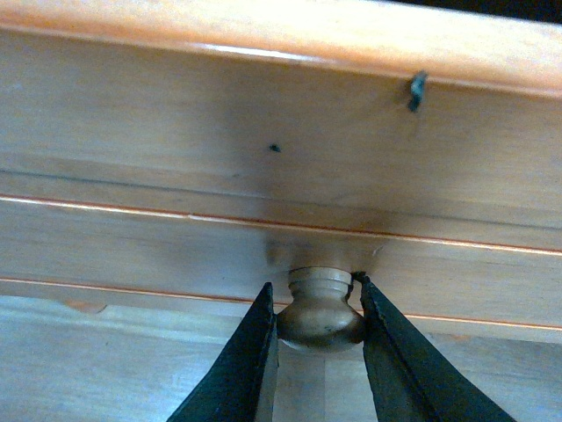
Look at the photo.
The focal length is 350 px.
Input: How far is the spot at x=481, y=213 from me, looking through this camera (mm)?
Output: around 64 mm
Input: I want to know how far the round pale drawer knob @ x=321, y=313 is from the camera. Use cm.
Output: around 9 cm
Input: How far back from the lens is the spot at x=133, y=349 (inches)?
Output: around 15 in
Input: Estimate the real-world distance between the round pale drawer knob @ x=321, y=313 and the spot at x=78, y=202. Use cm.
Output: around 6 cm
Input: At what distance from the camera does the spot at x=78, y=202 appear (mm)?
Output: around 69 mm
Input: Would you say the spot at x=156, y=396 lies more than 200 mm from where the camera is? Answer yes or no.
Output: yes
